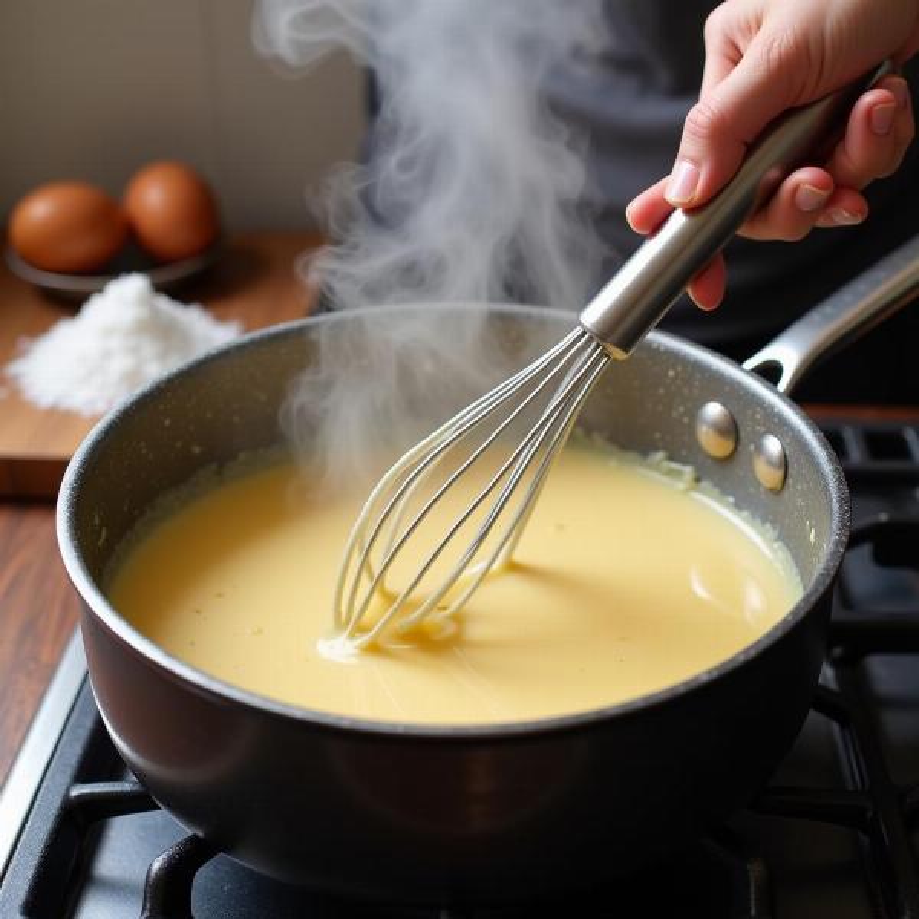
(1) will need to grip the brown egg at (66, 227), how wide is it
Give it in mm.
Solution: About 43 mm.
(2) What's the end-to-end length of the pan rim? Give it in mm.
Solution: About 215 mm.
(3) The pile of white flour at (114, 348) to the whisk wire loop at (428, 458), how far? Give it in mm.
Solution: About 248 mm.
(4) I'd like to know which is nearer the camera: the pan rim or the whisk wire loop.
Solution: The pan rim.
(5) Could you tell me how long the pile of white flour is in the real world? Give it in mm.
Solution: About 100 mm.
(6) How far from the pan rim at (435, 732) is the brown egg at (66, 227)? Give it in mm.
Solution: About 490 mm.
